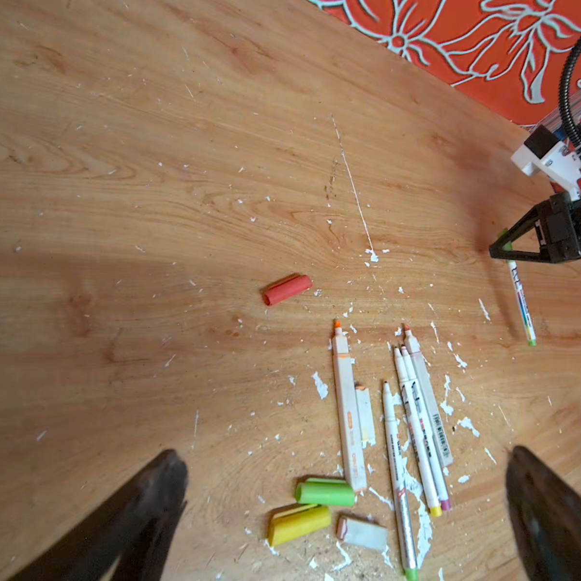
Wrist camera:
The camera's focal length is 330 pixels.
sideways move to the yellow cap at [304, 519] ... left by 21 millimetres
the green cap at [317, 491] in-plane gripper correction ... left by 13 millimetres / down by 133 millimetres
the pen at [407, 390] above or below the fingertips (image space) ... above
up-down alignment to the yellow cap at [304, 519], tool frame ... down by 138 millimetres
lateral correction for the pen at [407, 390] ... right
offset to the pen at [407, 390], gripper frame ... right by 65 millimetres / down by 128 millimetres / forward by 160 millimetres
